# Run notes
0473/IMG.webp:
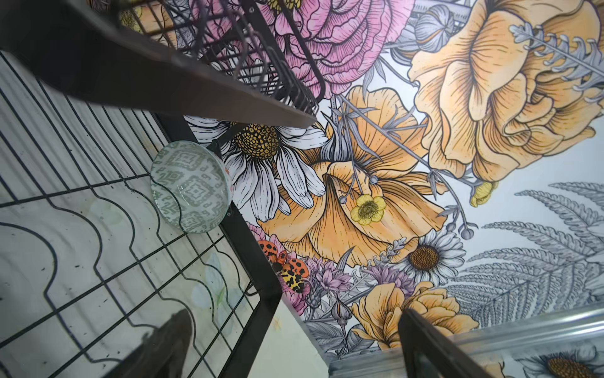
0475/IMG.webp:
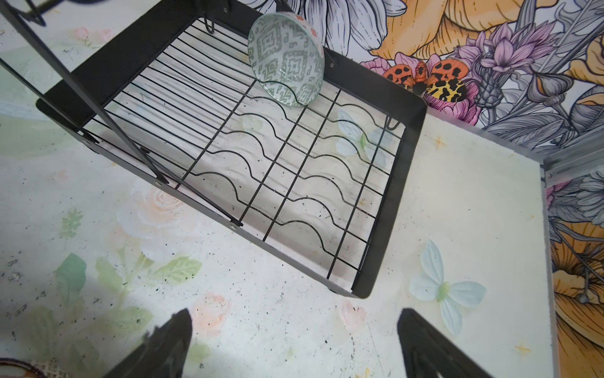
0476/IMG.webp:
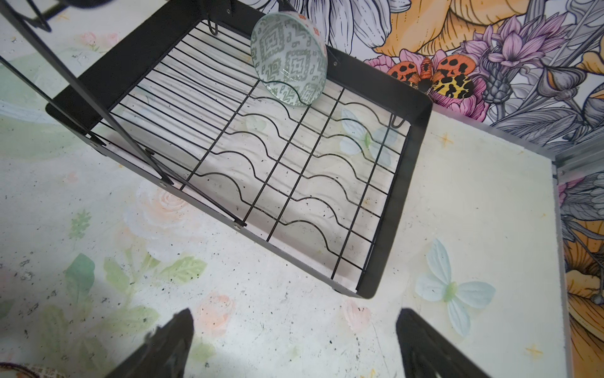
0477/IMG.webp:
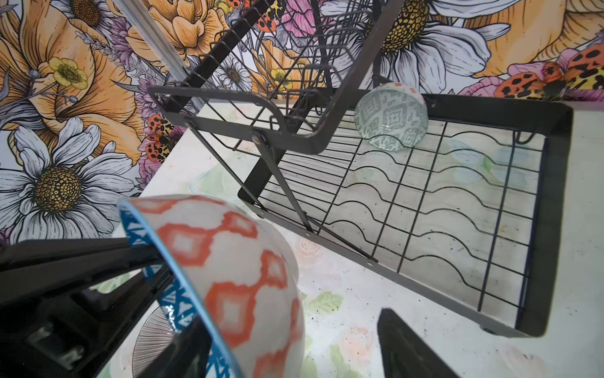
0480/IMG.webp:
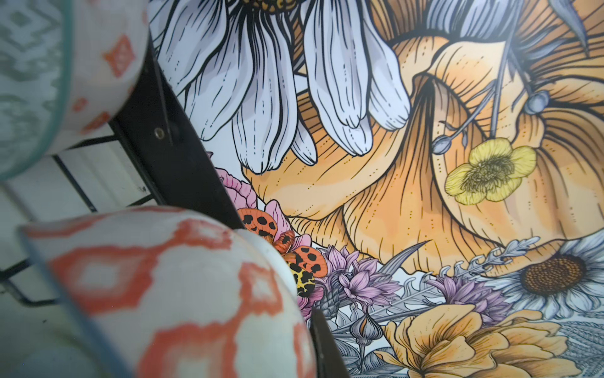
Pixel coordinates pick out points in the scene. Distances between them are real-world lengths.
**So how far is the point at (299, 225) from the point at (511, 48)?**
I'd say 21.7 centimetres.

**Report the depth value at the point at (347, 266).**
The camera is 26.4 centimetres from the point at (347, 266).

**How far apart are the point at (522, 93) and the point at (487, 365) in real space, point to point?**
Around 35.3 centimetres, point to point.

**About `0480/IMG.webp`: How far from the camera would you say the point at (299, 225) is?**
Roughly 24.8 centimetres.

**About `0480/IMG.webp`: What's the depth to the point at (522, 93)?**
That's 15.6 centimetres.

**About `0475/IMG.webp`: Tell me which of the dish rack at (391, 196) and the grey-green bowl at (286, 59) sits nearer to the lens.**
That would be the dish rack.

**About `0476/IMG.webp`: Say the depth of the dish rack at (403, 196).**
About 25.1 centimetres from the camera.

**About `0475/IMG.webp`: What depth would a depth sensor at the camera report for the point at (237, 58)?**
Its depth is about 35.2 centimetres.

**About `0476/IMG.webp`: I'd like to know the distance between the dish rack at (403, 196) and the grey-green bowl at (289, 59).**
About 26.4 centimetres, straight-line.

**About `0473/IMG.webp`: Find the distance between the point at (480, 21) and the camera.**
Its depth is about 28.8 centimetres.

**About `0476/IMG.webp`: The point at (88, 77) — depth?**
About 25.7 centimetres.

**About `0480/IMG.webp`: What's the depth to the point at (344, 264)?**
Its depth is about 26.3 centimetres.

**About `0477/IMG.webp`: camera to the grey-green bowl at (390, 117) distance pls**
Maybe 39.3 centimetres.

